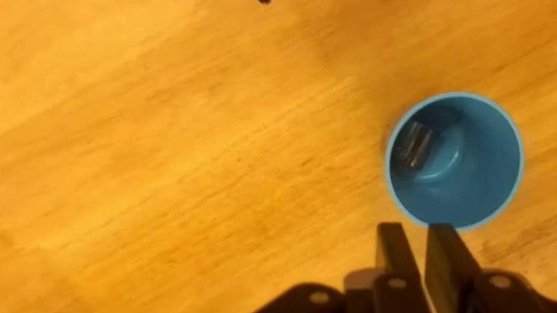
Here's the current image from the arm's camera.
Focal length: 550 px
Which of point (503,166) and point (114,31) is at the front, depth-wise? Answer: Point (503,166).
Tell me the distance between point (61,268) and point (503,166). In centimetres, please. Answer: About 31.8 cm.
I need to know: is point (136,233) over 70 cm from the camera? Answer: No.
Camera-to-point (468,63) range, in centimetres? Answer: About 36.3 cm.
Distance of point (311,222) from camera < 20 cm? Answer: No.
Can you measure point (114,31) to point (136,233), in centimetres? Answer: About 14.0 cm.
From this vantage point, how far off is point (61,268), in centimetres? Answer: About 41.2 cm.
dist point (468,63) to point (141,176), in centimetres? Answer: About 23.9 cm.
